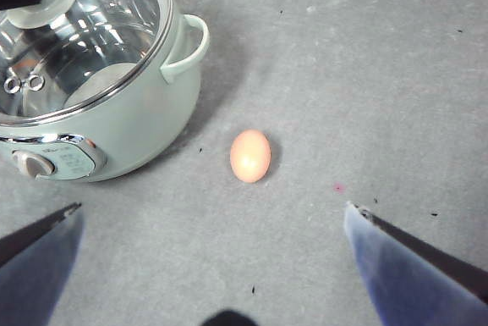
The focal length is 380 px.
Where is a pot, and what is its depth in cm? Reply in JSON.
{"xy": [79, 83], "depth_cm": 48.7}
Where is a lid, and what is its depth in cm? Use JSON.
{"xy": [43, 62], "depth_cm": 46.7}
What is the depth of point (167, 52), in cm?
36.4
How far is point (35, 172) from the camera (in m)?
0.371
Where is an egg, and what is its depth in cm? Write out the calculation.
Location: (249, 149)
Edges: (250, 129), (250, 182)
Span in pixels = 182 - 129 = 53 px
Actual span: about 5.6 cm
Depth = focal length * actual span / span in pixels = 380 * 5.6 / 53 = 40.2 cm
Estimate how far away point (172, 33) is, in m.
0.373
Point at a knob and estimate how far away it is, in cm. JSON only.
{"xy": [32, 165], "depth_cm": 36.5}
